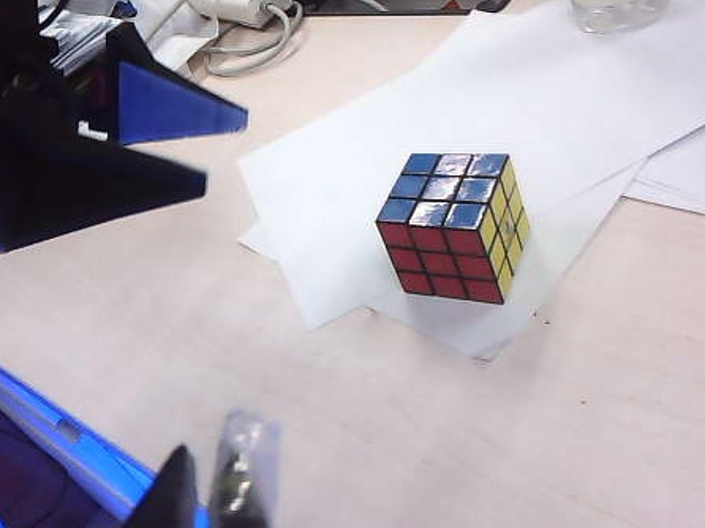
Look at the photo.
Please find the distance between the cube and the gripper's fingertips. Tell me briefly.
11.1 inches, roughly.
